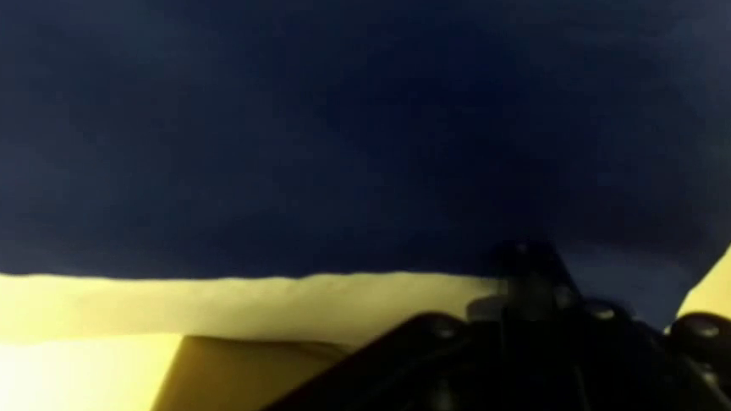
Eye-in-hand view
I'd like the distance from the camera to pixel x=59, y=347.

20.1 centimetres

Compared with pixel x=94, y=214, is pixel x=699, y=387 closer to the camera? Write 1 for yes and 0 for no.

1

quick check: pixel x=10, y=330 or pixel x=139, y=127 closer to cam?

pixel x=139, y=127

